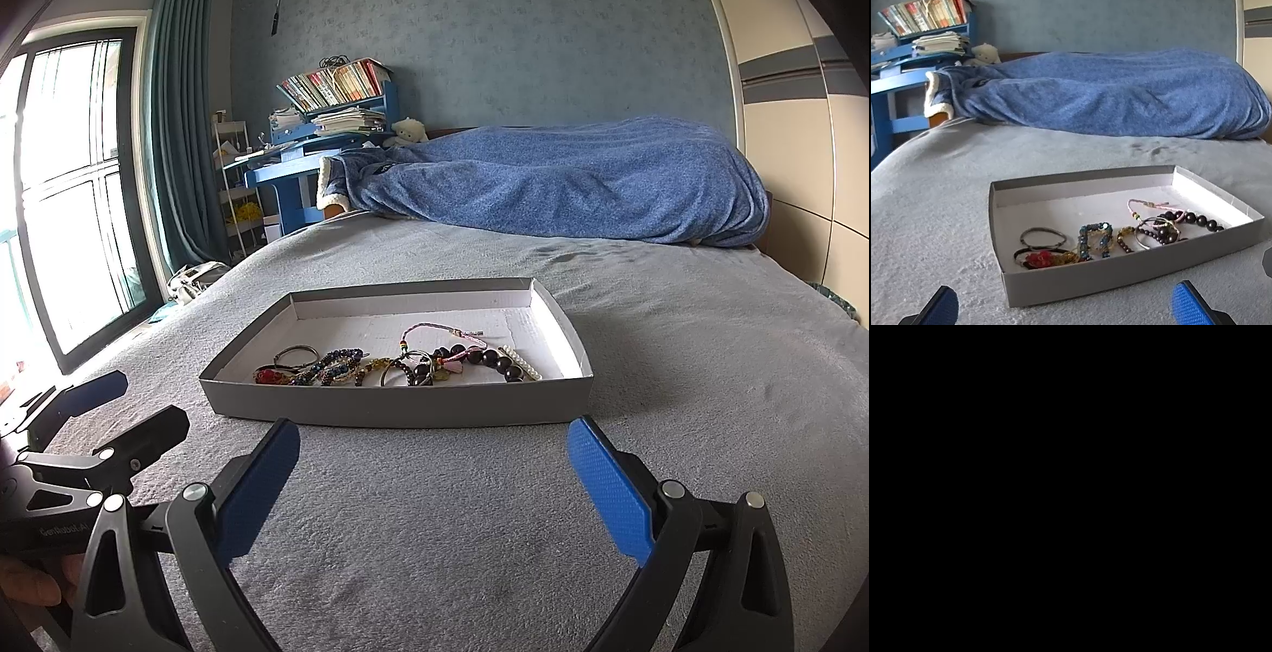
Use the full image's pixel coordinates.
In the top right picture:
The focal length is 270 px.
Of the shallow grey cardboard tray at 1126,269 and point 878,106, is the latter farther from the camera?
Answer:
yes
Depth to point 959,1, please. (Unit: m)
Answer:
Somewhere near 1.326 m.
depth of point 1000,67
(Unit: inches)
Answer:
48.1 in or so.
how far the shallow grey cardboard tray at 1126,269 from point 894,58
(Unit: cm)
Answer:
About 184.2 cm apart.
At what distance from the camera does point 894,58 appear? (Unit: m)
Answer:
The depth is 1.362 m.
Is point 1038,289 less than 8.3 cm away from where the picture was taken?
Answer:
no
